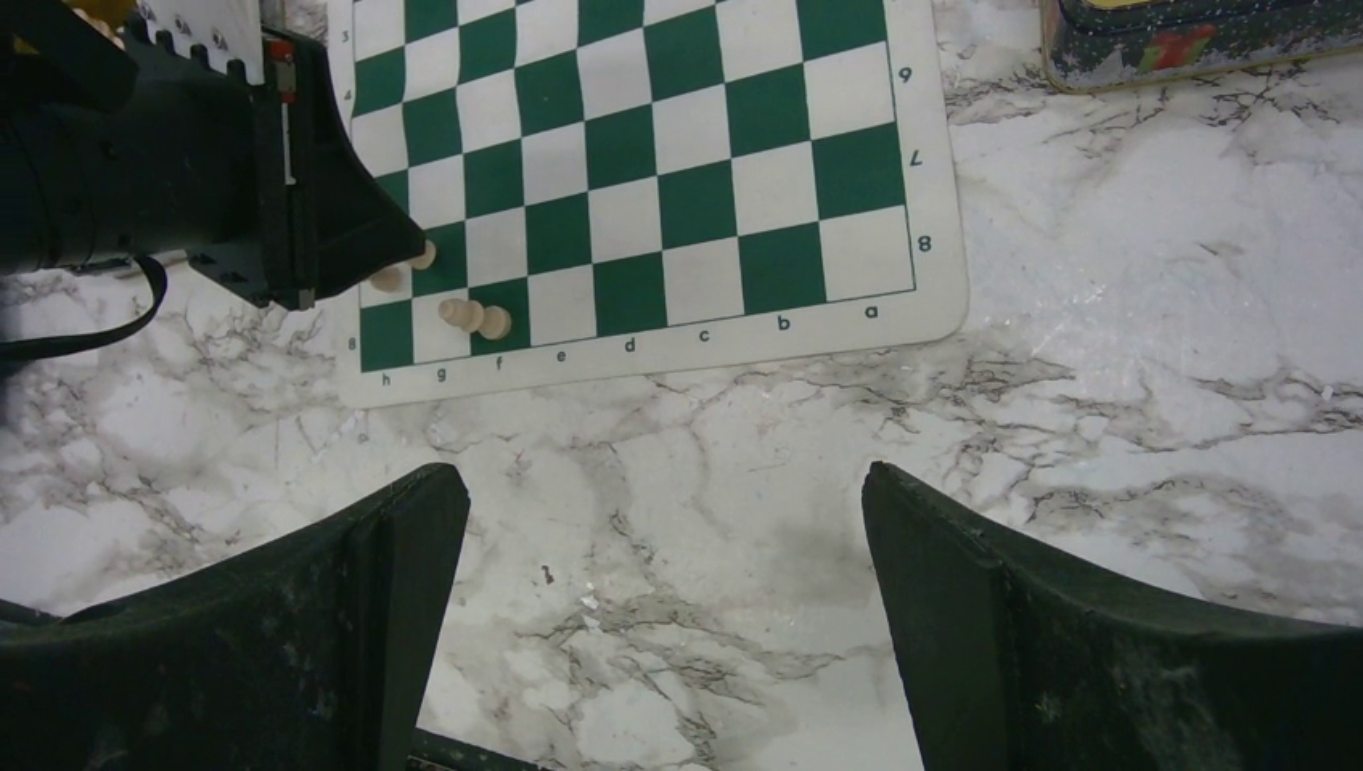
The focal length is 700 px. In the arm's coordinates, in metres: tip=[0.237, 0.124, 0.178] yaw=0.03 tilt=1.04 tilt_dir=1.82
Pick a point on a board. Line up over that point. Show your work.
Board: at (664, 161)
Where the gripper would land: (809, 476)
Error right in the image ≈ -0.063 m
Error up in the image ≈ 0.150 m
Image right, in the arm's axes = (cos(yaw), sin(yaw)) = (cos(0.03), sin(0.03)) = (1.000, 0.030)
Image up, in the arm's axes = (-sin(yaw), cos(yaw)) = (-0.030, 1.000)
Move = error right · image right + error up · image up = -0.063 · (1.000, 0.030) + 0.150 · (-0.030, 1.000) = (-0.068, 0.148) m
Goal = tip + move = (0.237, 0.124) + (-0.068, 0.148) = (0.169, 0.272) m
Distance to move = √((-0.068)² + 0.148²) = 0.163 m
Lined up to begin with (within 0.02 m)? 0.163 ≥ 0.02, so no
